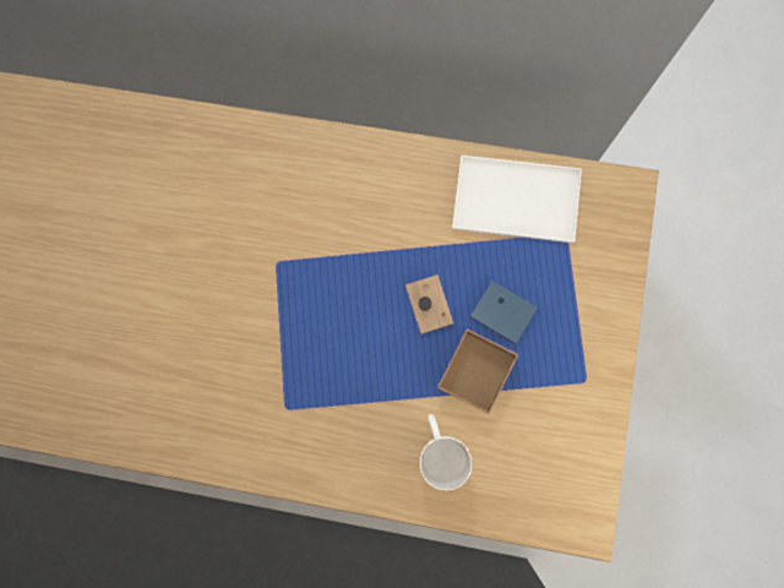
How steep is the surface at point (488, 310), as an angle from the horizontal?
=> 0 degrees.
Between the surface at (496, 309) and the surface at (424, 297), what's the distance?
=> 118 mm.
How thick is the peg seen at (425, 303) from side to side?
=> 22 mm.
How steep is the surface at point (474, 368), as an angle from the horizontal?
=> 0 degrees.
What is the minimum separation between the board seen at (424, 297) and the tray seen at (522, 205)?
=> 83 mm.
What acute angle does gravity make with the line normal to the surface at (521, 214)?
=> 0 degrees.
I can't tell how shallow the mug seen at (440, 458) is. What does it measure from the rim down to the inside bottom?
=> 74 mm.
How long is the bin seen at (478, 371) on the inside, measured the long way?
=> 97 mm.
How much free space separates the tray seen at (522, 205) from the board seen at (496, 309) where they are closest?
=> 80 mm.
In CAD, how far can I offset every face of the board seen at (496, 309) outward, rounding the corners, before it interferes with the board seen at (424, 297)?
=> 29 mm.
